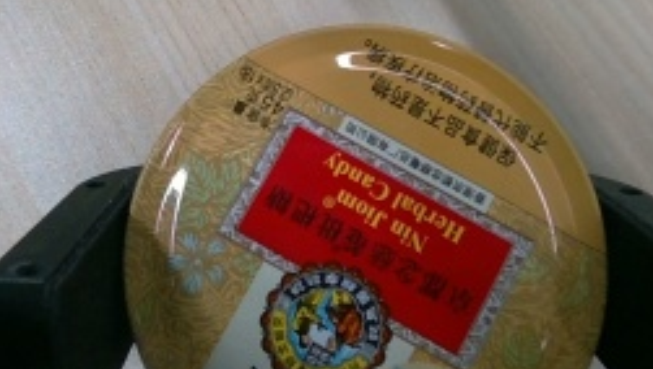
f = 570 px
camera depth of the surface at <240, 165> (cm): 8.3
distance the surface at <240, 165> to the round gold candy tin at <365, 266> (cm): 2.3
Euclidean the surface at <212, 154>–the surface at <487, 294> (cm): 4.5
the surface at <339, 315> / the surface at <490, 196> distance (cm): 2.8
